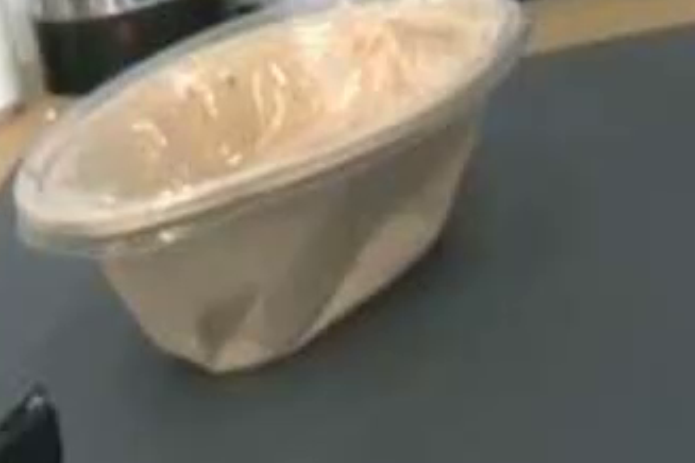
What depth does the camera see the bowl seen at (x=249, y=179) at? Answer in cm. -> It's roughly 30.5 centimetres from the lens.
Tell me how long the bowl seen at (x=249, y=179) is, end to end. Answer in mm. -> Around 185 millimetres, longest side.
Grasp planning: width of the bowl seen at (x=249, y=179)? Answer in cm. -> Something like 12.5 centimetres.
